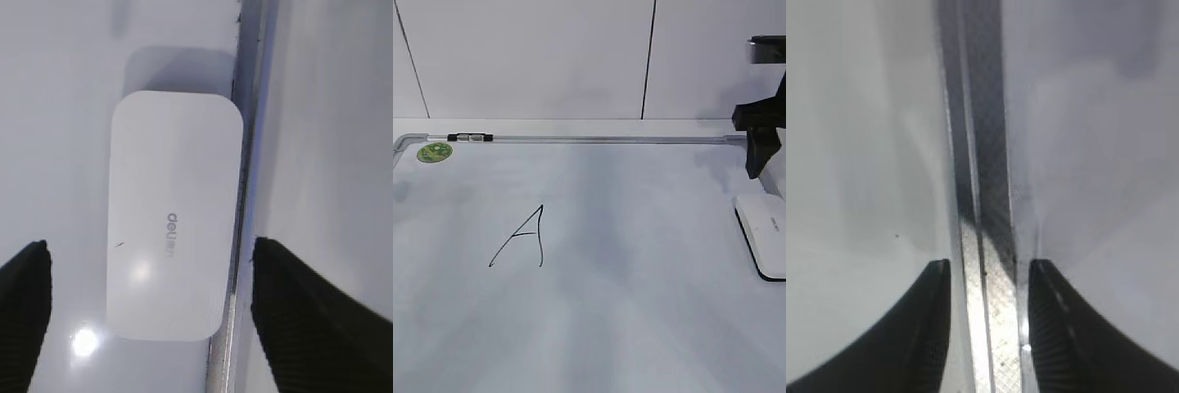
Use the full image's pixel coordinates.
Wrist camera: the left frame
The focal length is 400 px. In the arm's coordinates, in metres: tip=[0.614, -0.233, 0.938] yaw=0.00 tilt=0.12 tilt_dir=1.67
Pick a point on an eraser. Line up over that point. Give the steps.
Eraser: pixel (174, 215)
Spot straight below the gripper: (150, 190)
Error right in the picture: about 0.012 m
Error up in the picture: about -0.012 m
Picture right, in the arm's axes = (cos(yaw), sin(yaw)) = (cos(0.00), sin(0.00)) = (1.000, 0.000)
Picture up, in the arm's axes = (-sin(yaw), cos(yaw)) = (0.000, 1.000)
Move = error right * picture right + error up * picture up = 0.012 * (1.000, 0.000) + (-0.012) * (0.000, 1.000) = (0.012, -0.012) m
Target = tip + move = (0.614, -0.233) + (0.012, -0.012) = (0.626, -0.245) m
Length of the move = sqrt(0.012^2 + (-0.012)^2) = 0.017 m
Already lined up (within 0.02 m)? 0.017 < 0.02, so yes
